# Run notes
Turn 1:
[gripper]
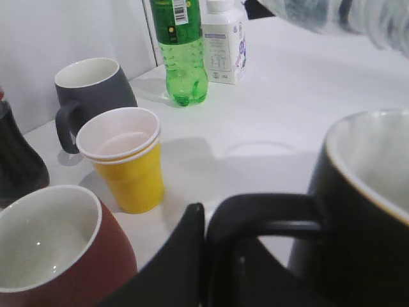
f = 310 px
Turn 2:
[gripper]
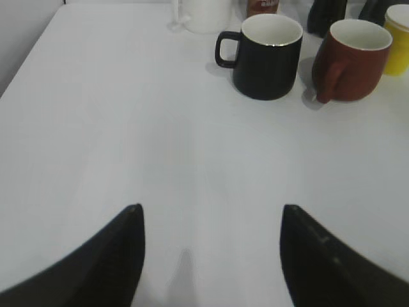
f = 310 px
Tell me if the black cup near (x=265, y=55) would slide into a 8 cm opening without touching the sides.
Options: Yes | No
No
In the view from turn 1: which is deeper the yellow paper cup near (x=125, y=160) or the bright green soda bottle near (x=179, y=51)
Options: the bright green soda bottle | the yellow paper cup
the bright green soda bottle
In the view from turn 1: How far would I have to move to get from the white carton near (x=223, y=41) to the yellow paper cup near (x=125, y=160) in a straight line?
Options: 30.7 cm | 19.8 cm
30.7 cm
